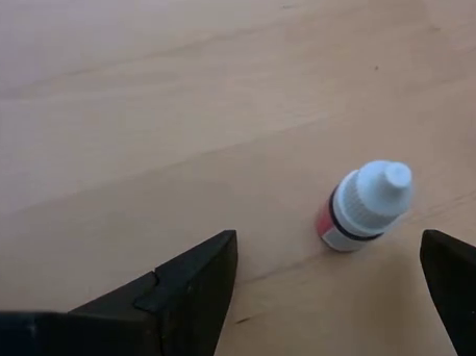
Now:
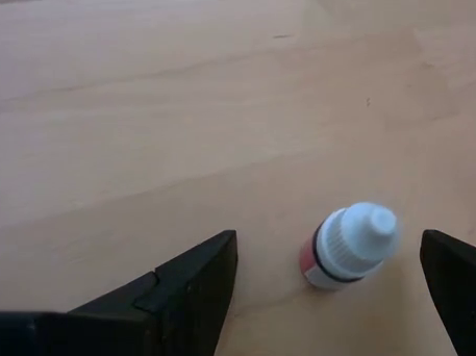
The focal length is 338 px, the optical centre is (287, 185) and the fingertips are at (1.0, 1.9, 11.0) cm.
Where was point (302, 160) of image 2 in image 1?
[311, 131]
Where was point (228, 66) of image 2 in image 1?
[233, 41]
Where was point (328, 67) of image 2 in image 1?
[334, 36]
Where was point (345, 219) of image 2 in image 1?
[361, 178]
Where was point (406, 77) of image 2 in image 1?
[414, 42]
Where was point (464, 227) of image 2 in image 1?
[475, 186]
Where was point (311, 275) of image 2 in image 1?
[328, 237]
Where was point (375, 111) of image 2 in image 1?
[383, 79]
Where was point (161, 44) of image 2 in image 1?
[165, 23]
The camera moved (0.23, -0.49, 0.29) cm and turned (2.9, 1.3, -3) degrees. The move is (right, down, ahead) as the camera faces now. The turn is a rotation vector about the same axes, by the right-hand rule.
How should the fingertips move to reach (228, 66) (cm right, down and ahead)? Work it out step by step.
Match in image 1: (233, 41)
Lens distortion: small
Without the rotation = (233, 41) rotated by (-2.9, -1.3, 3) degrees = (233, 58)
Disparity in y = 58 - 66 = -8 px, too small to triangulate
Estimated depth ~ 13.7 cm
Right of the camera = (x - centre x) * depth / focal length = (228 - 287) * 13.7 / 338 = -2.4 cm
Down from the camera = (y - centre y) * depth / focal length = (66 - 185) * 13.7 / 338 = -4.8 cm
From the fingertips = (right, down, depth) - fingertips = (-2.4, -4.8, 13.7) - (1.0, 1.9, 11.0) = (-3.4, -6.7, 2.7) cm
Would closing now pinch that exact spot? no
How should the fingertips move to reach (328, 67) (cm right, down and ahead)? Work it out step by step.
Match in image 1: (334, 36)
Lens distortion: small
Without the rotation = (334, 36) rotated by (-2.9, -1.3, 3) degrees = (332, 59)
Disparity in y = 59 - 67 = -8 px, too small to triangulate
Estimated depth ~ 14.6 cm
Right of the camera = (x - centre x) * depth / focal length = (328 - 287) * 14.6 / 338 = 1.8 cm
Down from the camera = (y - centre y) * depth / focal length = (67 - 185) * 14.6 / 338 = -5.1 cm
From the fingertips = (right, down, depth) - fingertips = (1.8, -5.1, 14.6) - (1.0, 1.9, 11.0) = (0.8, -7.0, 3.6) cm
Would closing now pinch that exact spot? no
